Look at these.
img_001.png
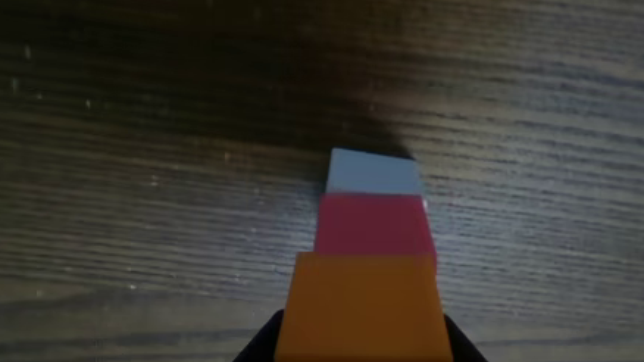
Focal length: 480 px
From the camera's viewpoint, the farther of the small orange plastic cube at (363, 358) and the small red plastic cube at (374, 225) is the small red plastic cube.
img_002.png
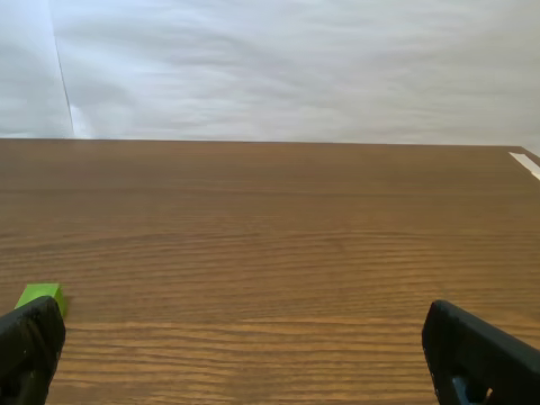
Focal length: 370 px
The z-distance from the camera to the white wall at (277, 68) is 22.6 in.
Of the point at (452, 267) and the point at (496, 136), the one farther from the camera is the point at (496, 136).
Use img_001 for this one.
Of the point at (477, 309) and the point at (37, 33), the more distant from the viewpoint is the point at (477, 309).
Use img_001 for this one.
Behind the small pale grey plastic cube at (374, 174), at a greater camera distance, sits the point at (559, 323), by 1.2 in.
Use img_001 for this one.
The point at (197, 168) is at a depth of 5.8 in.
